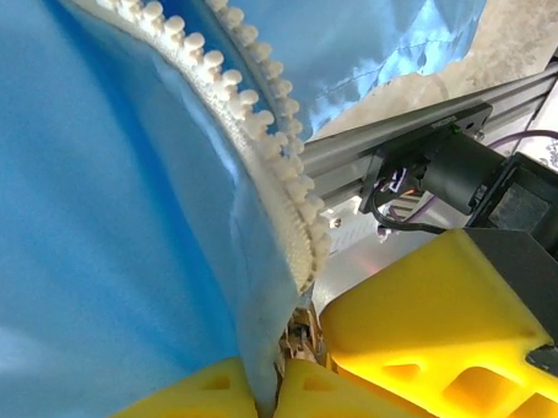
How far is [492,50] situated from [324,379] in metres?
0.438

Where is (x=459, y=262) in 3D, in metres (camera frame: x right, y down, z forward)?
(0.039, 0.012, 0.106)

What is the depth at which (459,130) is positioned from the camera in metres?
0.455

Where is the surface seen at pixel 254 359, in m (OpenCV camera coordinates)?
(-0.004, 0.026, 0.084)

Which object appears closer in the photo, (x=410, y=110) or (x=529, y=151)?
(x=410, y=110)

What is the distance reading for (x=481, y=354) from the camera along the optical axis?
0.091m

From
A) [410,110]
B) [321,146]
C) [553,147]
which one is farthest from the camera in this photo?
[553,147]

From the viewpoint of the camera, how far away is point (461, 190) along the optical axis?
1.392ft

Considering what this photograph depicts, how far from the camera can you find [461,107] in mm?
468

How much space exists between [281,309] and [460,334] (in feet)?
0.112

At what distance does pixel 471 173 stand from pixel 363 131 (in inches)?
4.73

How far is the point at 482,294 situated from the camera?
97mm

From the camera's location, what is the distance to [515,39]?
0.467 meters

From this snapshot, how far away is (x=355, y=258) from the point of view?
50.4 cm

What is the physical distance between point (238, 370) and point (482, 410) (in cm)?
5.1

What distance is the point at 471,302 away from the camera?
0.096 m

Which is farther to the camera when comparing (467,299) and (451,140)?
(451,140)

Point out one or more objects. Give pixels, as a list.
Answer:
- zipper (247, 123)
